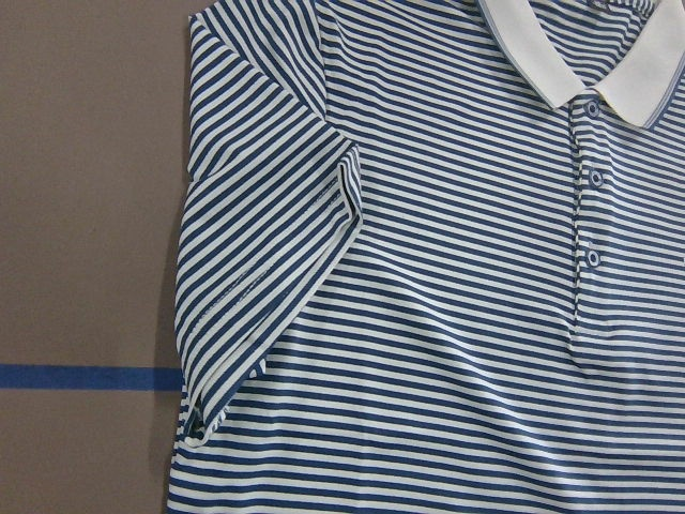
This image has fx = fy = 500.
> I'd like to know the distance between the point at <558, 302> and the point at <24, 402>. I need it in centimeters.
27.5 centimeters.
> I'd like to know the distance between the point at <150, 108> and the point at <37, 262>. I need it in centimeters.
9.1 centimeters.
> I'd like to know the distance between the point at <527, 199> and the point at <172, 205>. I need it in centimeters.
20.1 centimeters.
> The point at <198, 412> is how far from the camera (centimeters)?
20.6 centimeters.
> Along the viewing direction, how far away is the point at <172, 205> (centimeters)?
24.3 centimeters.
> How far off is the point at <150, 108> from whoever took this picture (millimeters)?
249 millimeters.
